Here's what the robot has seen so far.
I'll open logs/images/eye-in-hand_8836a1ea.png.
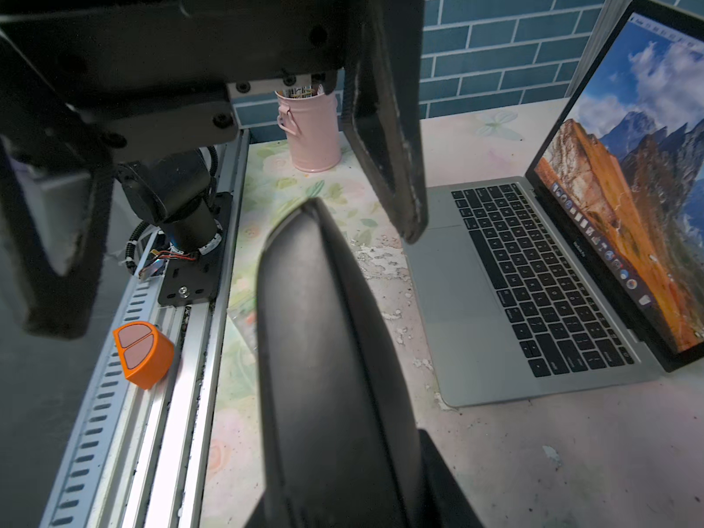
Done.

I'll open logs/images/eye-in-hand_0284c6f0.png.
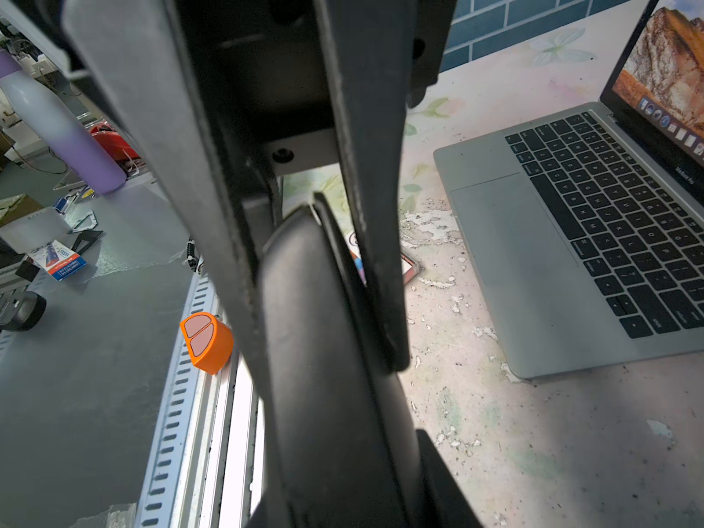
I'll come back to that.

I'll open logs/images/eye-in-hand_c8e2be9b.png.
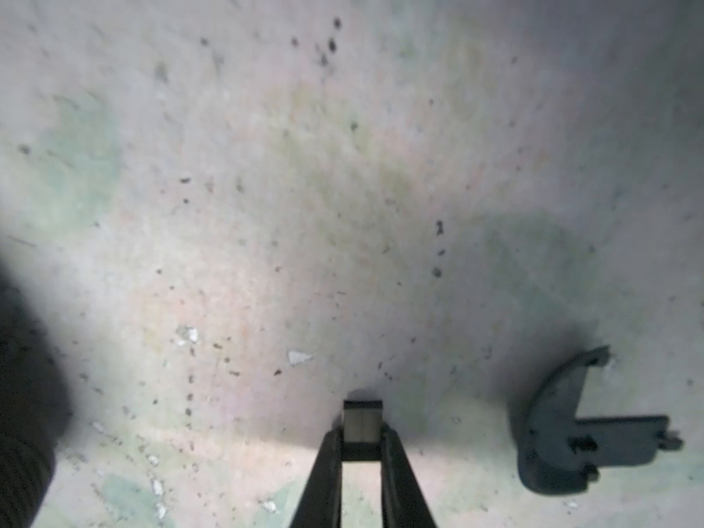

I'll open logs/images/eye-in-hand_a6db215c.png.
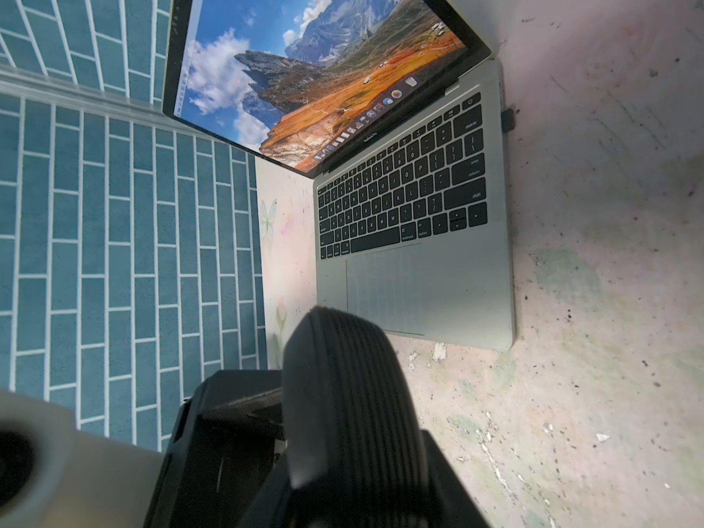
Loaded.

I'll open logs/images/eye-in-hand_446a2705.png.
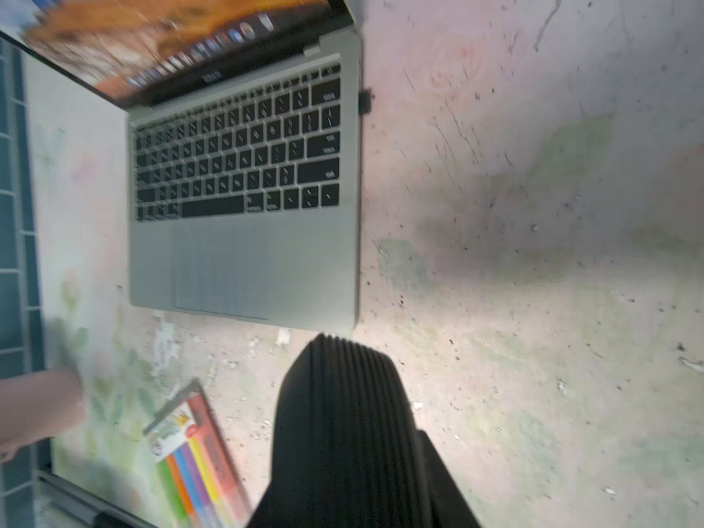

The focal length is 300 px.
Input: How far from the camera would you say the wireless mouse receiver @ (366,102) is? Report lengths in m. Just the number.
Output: 0.231
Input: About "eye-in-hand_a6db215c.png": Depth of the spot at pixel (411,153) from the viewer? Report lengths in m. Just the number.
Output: 0.307
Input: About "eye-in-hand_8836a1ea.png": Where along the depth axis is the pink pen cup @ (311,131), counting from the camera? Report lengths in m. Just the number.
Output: 0.487
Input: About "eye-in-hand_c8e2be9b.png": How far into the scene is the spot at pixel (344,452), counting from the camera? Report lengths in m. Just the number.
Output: 0.091
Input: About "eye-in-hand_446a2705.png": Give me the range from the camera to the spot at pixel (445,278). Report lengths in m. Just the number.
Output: 0.206
